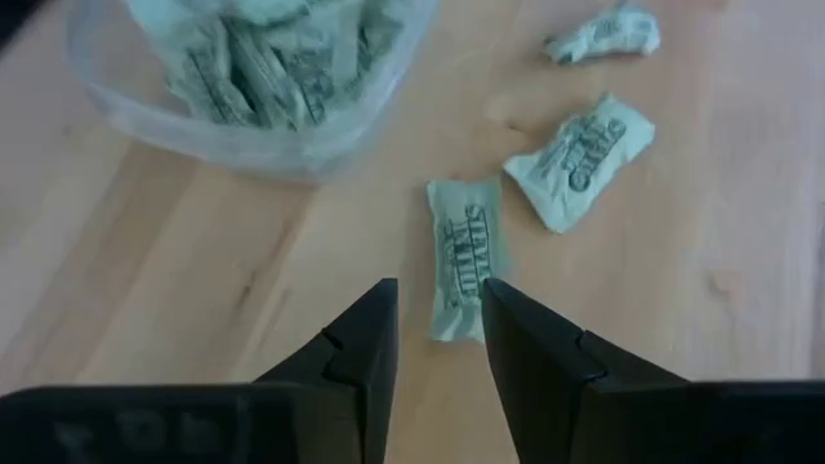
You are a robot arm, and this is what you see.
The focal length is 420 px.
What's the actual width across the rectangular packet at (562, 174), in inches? 1.1 in
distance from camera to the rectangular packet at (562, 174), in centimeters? 14.9 cm
